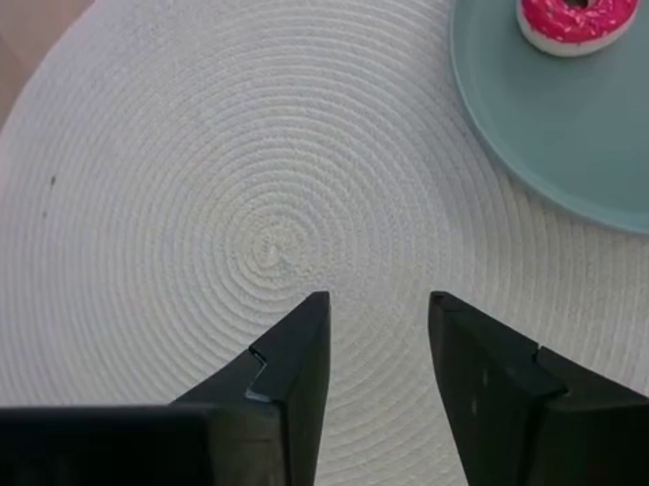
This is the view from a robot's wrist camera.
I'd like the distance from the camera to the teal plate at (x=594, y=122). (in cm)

20.2

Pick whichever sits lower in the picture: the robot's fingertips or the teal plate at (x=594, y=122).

The robot's fingertips

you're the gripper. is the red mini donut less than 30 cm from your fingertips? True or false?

True

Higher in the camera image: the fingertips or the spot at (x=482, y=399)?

The fingertips

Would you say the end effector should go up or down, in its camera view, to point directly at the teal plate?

up

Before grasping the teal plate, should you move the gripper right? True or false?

True

